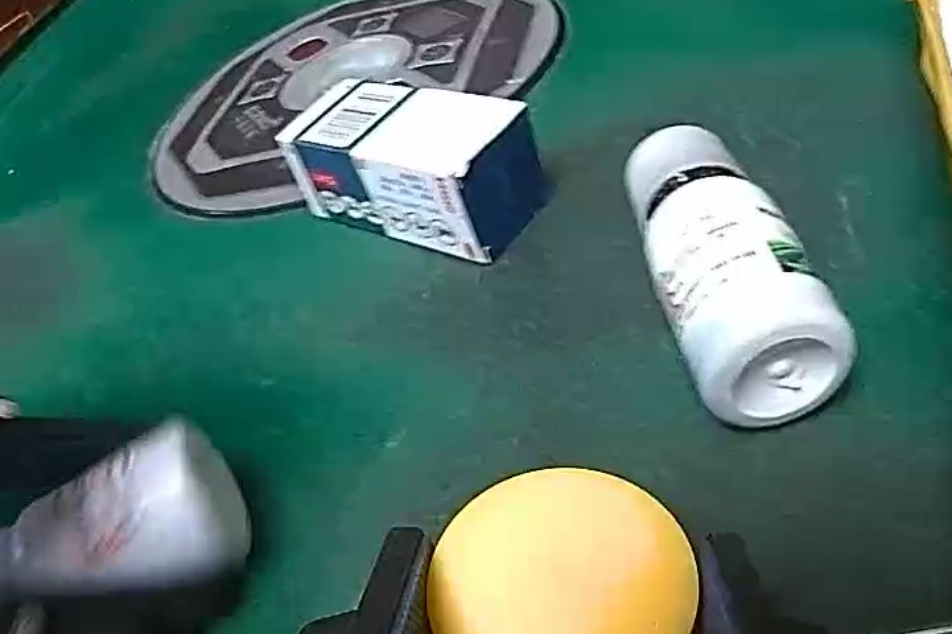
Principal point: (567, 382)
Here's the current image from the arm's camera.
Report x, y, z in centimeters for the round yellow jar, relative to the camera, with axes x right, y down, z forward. 0.1, 3.4, 11.0
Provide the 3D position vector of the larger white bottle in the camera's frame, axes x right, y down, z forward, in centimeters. 3.5, -1.4, 15.9
